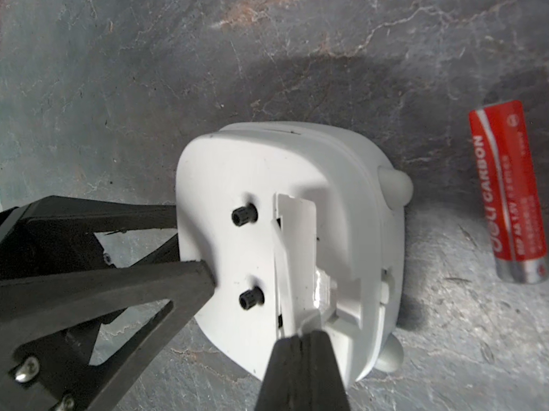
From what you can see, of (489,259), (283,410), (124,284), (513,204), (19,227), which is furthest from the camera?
(19,227)

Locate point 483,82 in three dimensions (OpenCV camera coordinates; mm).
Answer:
(64, -35, 101)

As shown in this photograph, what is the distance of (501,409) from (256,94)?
0.148 m

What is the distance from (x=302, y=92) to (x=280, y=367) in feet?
0.329

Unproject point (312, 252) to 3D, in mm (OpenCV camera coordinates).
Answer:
(12, 12, 107)

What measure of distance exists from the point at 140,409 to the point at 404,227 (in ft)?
1.042

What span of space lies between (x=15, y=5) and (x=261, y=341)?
1.306 feet

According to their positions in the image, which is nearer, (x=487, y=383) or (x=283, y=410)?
(x=283, y=410)

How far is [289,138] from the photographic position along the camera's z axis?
120mm

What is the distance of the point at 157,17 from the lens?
20.1 cm

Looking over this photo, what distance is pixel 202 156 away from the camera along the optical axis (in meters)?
0.139

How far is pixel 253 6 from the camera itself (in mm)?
153

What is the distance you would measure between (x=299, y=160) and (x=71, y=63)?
26.8 centimetres

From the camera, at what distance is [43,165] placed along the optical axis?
1.281 feet

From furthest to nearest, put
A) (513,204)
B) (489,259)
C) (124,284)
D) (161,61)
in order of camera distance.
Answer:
(161,61), (124,284), (489,259), (513,204)

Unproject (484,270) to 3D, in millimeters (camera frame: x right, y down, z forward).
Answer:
(69, 20, 116)

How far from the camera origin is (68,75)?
30.1 cm

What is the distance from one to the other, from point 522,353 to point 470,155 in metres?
0.061

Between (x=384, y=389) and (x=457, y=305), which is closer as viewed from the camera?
(x=457, y=305)

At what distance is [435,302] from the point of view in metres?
0.131

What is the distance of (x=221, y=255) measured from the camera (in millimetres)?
147

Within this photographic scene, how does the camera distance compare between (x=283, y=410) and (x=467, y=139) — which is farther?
(x=467, y=139)

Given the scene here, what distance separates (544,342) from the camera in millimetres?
109
